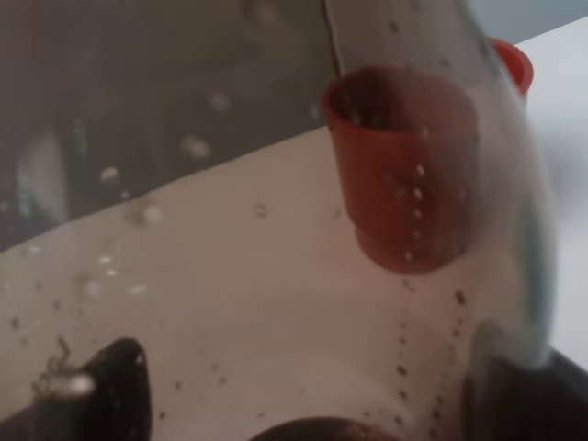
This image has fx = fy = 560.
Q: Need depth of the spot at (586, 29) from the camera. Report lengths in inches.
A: The spot at (586, 29) sits about 16 in away.
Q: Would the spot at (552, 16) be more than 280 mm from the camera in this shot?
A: Yes
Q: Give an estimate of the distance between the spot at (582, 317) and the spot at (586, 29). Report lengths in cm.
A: About 28 cm, straight-line.
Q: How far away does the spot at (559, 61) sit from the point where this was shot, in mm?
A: The spot at (559, 61) sits about 381 mm away.
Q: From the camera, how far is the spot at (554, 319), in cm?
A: It's roughly 22 cm from the lens.
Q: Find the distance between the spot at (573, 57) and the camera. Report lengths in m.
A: 0.38 m, roughly.
